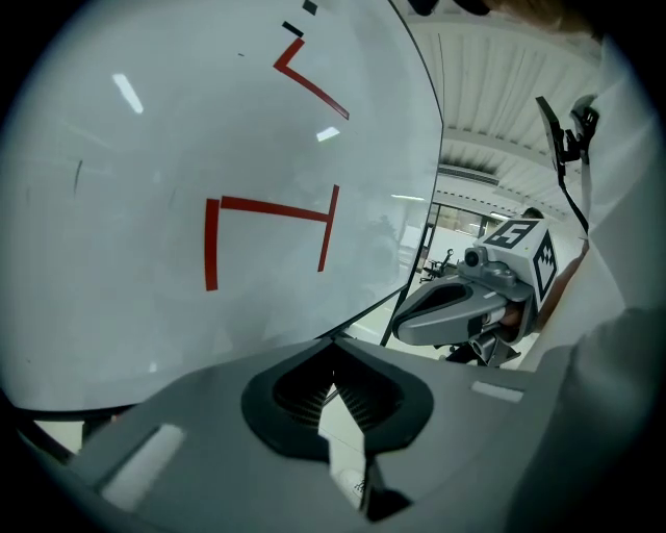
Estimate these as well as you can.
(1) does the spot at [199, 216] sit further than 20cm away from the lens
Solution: No
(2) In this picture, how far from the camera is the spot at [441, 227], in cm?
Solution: It's 496.1cm away.
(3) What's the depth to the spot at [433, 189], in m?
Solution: Estimated at 0.646m.
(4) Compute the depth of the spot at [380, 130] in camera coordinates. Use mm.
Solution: Estimated at 222mm.
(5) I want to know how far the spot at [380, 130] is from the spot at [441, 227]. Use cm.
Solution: Estimated: 620.2cm.
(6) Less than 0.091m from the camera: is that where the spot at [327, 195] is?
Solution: No
